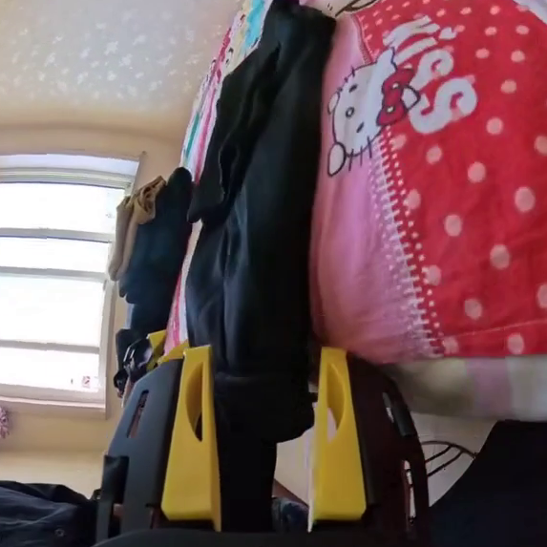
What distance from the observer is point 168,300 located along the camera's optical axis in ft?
2.563

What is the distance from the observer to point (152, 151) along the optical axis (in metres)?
1.894

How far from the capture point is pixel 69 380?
138.8cm

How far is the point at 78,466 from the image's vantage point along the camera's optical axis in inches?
39.40

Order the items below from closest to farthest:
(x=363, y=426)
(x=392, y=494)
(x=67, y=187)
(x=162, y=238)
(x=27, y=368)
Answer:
(x=392, y=494) < (x=363, y=426) < (x=162, y=238) < (x=27, y=368) < (x=67, y=187)

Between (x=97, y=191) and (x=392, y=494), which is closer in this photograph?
(x=392, y=494)

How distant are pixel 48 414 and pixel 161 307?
4.356 ft

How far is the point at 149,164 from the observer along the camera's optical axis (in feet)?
6.091

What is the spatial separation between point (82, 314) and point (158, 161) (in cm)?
123.6

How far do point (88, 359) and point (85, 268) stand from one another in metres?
0.653

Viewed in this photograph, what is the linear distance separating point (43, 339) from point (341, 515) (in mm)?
2112

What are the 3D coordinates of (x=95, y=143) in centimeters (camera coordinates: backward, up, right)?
(-173.5, 109.4, -129.8)

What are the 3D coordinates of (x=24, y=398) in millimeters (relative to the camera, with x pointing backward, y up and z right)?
(-1169, -686, -1681)

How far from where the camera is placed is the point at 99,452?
1.219 metres

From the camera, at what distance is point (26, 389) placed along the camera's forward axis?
1.200 m

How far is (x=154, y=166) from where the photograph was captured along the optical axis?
1865 millimetres

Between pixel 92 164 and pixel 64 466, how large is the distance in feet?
6.910

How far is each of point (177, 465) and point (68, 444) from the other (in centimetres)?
192.1

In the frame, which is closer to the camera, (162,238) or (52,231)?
(162,238)

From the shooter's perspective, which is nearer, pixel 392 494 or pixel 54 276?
pixel 392 494

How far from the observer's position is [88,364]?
1.486 meters

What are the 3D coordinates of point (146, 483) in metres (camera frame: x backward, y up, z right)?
(-0.049, -0.052, -0.034)

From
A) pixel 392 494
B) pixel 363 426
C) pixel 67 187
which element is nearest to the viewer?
pixel 392 494
